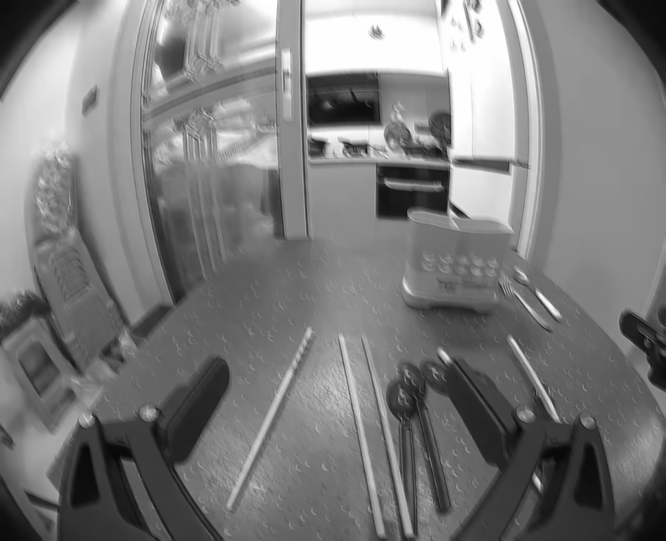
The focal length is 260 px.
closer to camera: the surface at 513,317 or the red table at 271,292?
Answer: Of the surface at 513,317 and the red table at 271,292, nearest the camera position is the surface at 513,317.
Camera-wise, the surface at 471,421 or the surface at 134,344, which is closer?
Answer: Between the surface at 471,421 and the surface at 134,344, the one closer to the camera is the surface at 471,421.
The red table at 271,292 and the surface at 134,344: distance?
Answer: From the red table at 271,292 to the surface at 134,344 it is 0.846 m.
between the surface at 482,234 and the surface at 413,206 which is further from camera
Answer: In this photo, of the surface at 482,234 and the surface at 413,206, the more distant one is the surface at 413,206.
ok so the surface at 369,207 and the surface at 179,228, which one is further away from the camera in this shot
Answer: Comparing the surface at 179,228 and the surface at 369,207, the more distant object is the surface at 369,207.
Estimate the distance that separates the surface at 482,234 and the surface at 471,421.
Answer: The vector from the surface at 482,234 to the surface at 471,421 has a length of 0.288 m.
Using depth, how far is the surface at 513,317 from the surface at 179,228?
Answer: The segment joining the surface at 513,317 and the surface at 179,228 has a length of 1.039 m.
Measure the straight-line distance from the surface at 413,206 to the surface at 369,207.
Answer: The distance of the surface at 413,206 from the surface at 369,207 is about 0.355 m.
